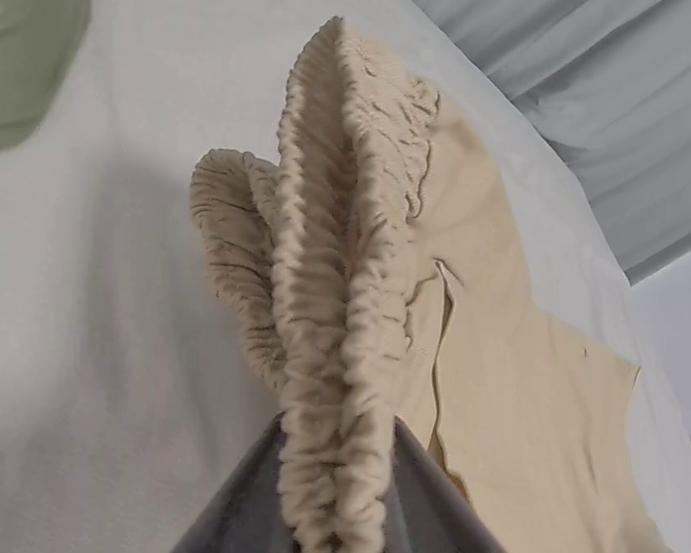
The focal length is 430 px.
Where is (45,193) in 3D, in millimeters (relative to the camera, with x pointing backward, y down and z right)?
(-126, -25, -103)

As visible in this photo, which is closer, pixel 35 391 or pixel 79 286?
pixel 35 391

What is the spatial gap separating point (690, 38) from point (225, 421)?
1578 mm

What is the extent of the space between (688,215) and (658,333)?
1.791 feet

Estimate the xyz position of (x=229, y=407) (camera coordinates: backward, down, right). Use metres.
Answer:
(-0.147, 0.047, -0.040)

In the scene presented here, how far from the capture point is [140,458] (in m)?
0.117

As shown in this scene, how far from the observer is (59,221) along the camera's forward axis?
4.99 inches

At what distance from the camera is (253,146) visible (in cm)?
21.5

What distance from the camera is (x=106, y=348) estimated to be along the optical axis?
0.406ft

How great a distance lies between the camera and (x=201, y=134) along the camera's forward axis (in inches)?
7.50

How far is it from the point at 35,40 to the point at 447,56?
0.848 meters

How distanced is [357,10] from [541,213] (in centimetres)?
41.7

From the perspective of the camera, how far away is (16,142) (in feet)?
0.398

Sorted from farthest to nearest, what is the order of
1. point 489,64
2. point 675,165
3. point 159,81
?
point 675,165
point 489,64
point 159,81

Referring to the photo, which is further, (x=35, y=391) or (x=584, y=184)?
(x=584, y=184)

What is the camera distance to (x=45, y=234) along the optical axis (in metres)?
0.122

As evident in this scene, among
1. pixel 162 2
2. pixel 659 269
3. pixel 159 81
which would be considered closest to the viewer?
pixel 159 81

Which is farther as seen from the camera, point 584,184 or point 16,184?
point 584,184

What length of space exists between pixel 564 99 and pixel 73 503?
146.7cm

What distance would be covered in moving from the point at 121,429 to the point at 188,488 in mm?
27

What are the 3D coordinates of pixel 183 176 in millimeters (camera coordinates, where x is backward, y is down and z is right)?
(-174, -42, -70)

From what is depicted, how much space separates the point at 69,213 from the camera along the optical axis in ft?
0.428

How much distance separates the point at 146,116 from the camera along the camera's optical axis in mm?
171
